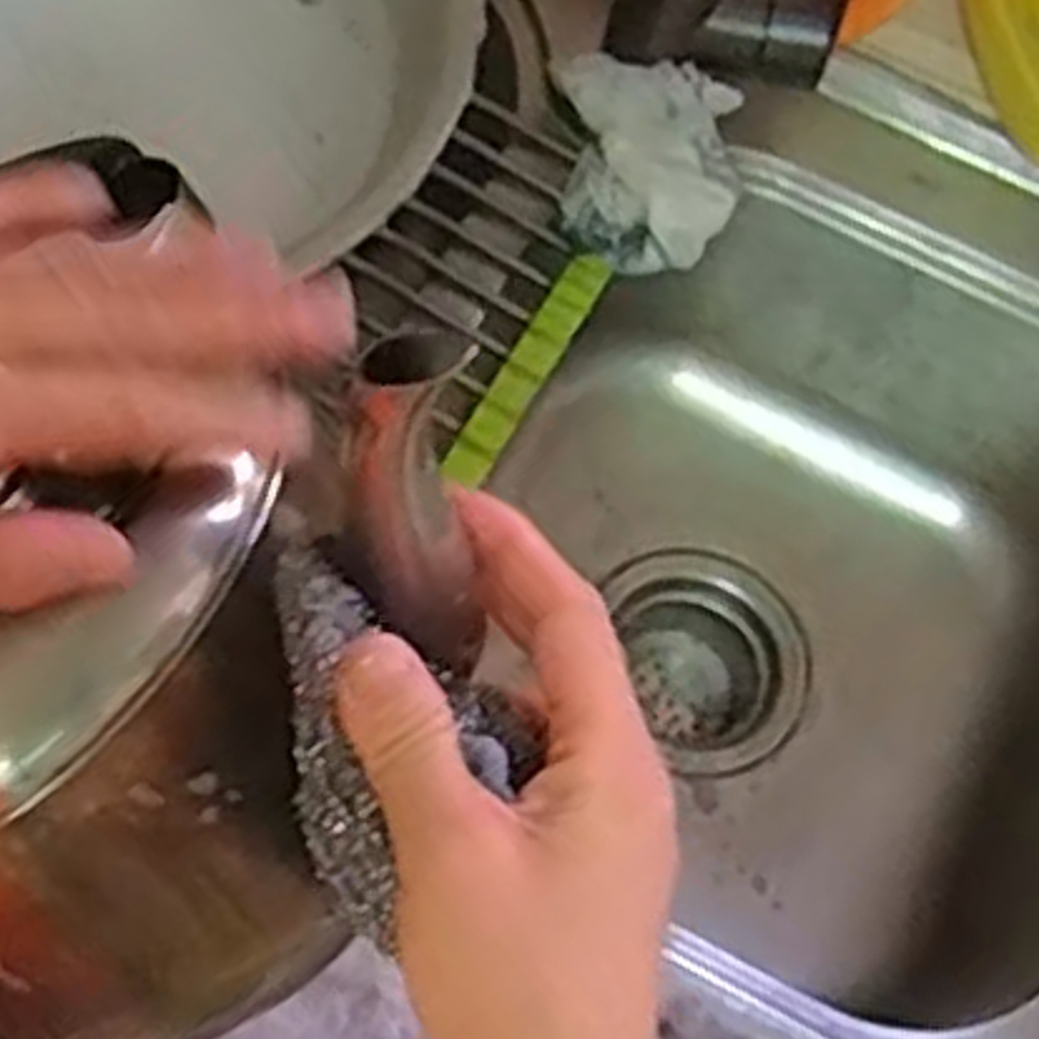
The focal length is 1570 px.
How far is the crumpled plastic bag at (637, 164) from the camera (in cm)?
64.2
